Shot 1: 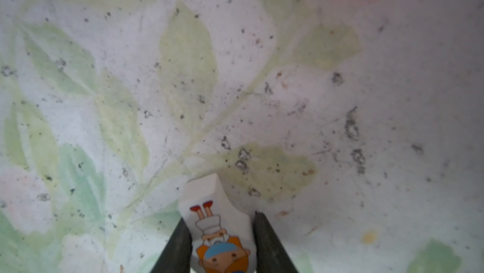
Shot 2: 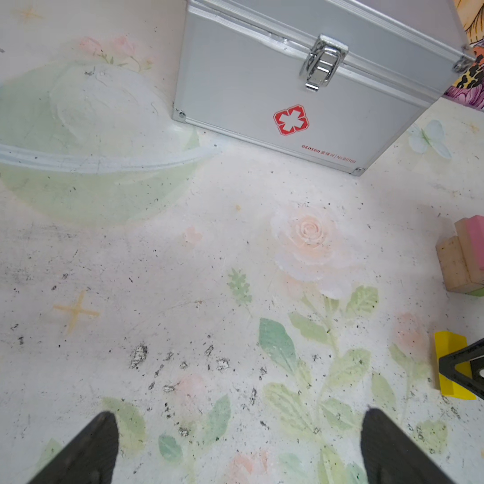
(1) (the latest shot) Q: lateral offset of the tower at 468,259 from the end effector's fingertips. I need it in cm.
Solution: 27.3 centimetres right
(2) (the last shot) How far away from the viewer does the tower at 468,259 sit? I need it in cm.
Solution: 35.8 centimetres
